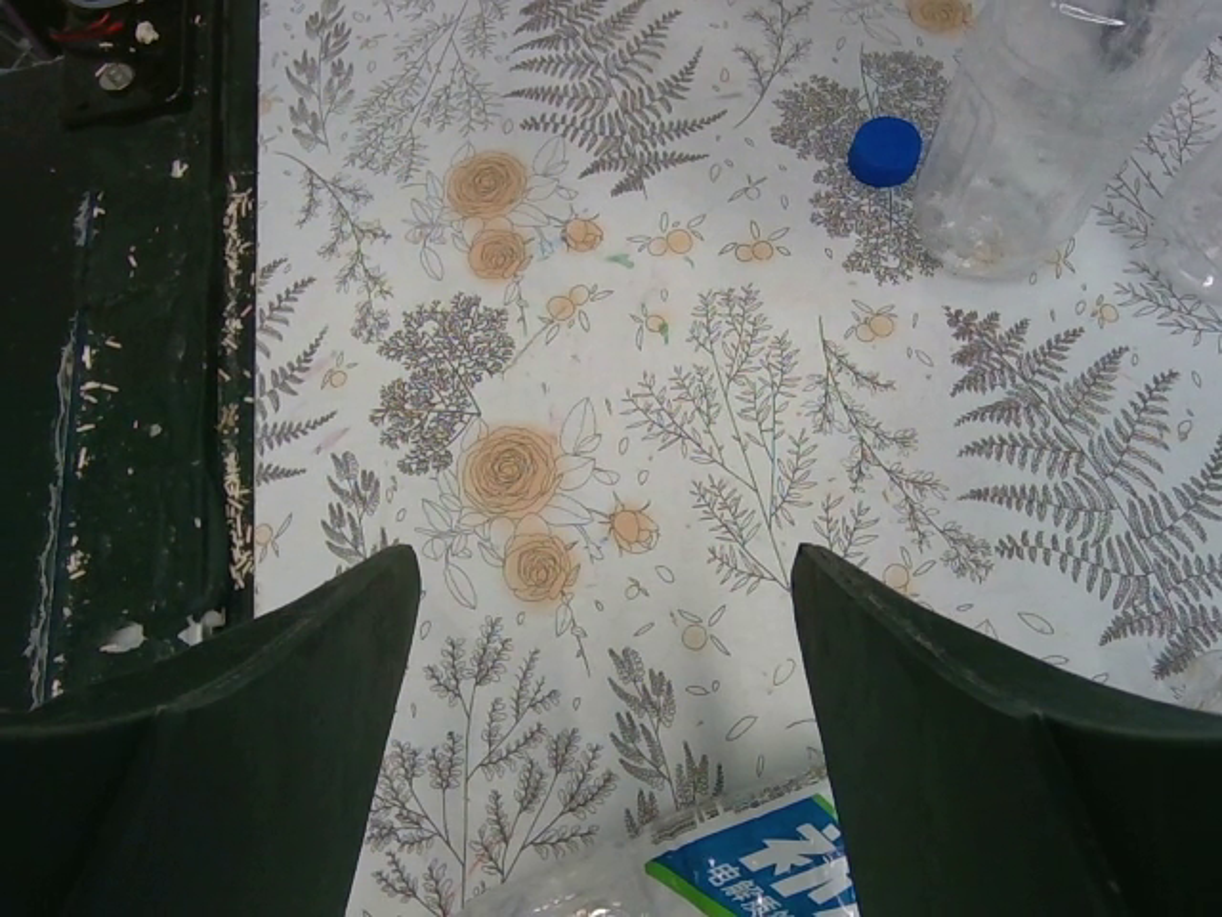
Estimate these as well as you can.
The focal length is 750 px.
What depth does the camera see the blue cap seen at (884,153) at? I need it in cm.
approx. 32.6cm
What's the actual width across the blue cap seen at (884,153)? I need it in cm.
approx. 2.9cm
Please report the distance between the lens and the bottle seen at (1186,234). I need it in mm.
approx. 302mm
